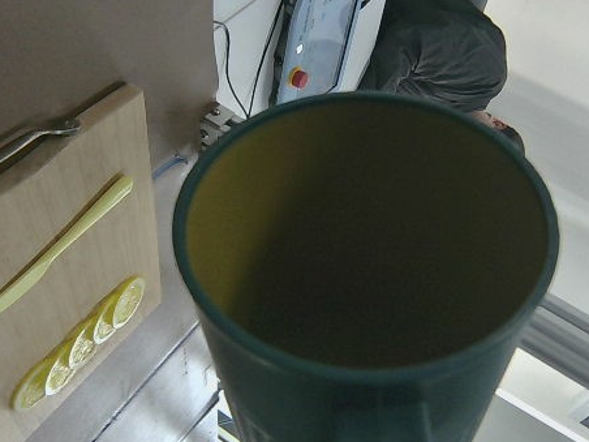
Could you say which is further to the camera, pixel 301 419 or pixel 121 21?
pixel 121 21

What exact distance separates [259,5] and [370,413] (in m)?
0.788

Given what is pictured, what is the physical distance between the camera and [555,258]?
126mm

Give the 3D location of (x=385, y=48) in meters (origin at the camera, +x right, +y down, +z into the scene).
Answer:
(0.204, -0.389, 1.350)

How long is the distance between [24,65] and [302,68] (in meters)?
0.633

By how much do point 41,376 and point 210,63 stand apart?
13.23 inches

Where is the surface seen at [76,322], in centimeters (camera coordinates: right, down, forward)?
(-21.0, 9.8, 59.9)

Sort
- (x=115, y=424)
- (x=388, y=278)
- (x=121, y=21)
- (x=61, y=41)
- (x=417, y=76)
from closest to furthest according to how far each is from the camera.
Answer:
(x=388, y=278) → (x=61, y=41) → (x=121, y=21) → (x=115, y=424) → (x=417, y=76)

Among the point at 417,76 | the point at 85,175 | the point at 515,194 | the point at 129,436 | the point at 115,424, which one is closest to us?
the point at 515,194

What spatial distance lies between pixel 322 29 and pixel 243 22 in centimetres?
20.9

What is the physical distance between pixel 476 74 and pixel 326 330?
1.349m

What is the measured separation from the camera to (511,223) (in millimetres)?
142

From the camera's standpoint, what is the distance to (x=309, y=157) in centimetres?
16.1

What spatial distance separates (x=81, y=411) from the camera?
0.756 metres

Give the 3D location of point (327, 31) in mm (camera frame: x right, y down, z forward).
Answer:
(55, -314, 997)

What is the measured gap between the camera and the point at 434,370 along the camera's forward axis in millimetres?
104

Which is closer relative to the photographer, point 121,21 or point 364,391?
point 364,391

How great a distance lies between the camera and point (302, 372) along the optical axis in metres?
0.105

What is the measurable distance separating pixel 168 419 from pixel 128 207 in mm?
635

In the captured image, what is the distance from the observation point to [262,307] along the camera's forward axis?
0.187 metres

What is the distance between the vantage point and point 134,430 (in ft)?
3.153

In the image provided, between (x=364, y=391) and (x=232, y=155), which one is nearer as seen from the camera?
(x=364, y=391)

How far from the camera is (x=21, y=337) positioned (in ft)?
1.742
